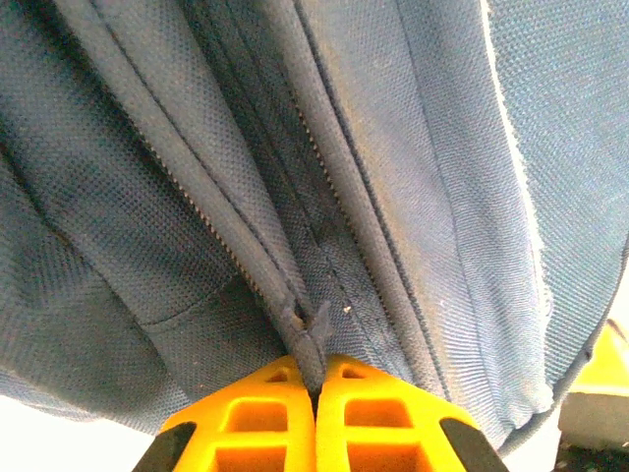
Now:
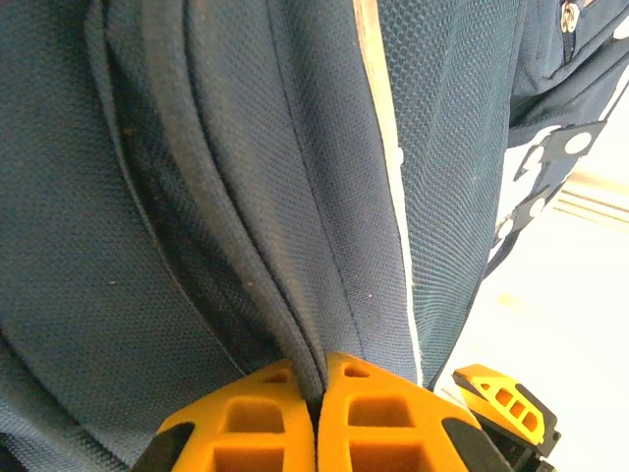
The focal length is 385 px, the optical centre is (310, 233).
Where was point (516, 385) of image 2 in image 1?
out of view
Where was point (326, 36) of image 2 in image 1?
out of view
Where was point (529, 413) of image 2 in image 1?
out of view
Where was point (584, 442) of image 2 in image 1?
out of view
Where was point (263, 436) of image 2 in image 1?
on the gripper
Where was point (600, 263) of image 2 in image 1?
out of view
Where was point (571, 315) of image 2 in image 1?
out of view
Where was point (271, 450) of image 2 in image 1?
on the gripper
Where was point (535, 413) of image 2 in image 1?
out of view
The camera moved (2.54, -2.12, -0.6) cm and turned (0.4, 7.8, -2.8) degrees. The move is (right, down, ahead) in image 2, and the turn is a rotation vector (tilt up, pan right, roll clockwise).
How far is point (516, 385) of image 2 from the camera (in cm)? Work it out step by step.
Match in image 1: out of view, so can't triangulate
Depth by eye ≈ 26.0 cm
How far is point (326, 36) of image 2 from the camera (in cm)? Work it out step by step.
Match in image 1: out of view, so can't triangulate
Depth by eye ≈ 6.8 cm
